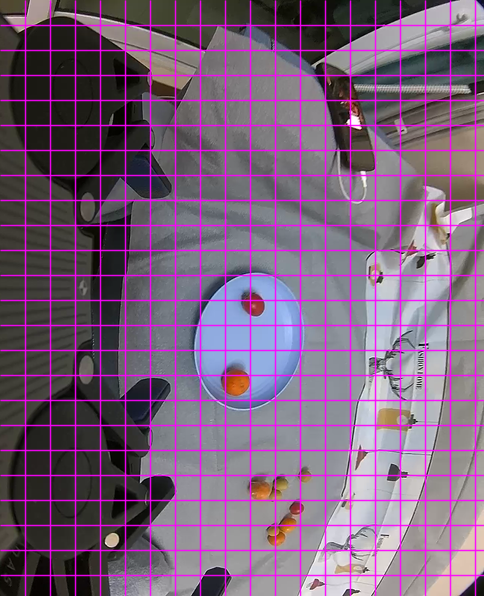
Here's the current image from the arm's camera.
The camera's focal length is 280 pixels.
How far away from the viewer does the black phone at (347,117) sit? About 29.3 centimeters from the camera.
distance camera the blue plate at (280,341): 43.2 centimeters, roughly.
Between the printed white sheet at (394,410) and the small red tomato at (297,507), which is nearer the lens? I'd say the small red tomato.
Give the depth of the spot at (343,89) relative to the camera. 28.8 centimeters from the camera.
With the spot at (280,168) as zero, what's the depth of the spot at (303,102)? Looks like -5.6 centimeters.
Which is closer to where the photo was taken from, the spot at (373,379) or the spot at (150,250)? Closer: the spot at (150,250)
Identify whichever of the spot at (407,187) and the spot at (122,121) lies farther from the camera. It's the spot at (407,187).
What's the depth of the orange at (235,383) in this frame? Looks like 35.9 centimeters.
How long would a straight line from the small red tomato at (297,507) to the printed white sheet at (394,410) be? 36.5 centimeters
